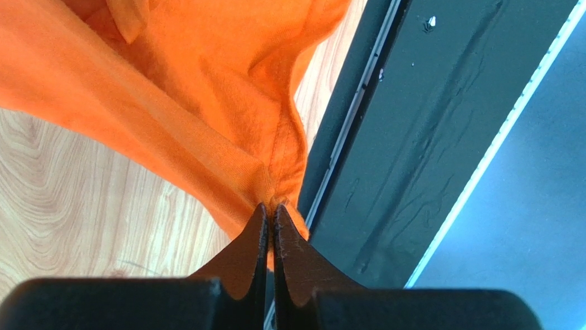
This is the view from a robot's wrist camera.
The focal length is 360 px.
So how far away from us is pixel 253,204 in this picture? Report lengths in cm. 14.6 cm.
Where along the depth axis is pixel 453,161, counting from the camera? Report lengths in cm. 29.3 cm.
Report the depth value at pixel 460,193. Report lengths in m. 0.313 m.
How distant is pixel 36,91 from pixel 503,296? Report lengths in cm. 21.4 cm.
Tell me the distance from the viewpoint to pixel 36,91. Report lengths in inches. 7.0 in.
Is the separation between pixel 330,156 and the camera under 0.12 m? No.
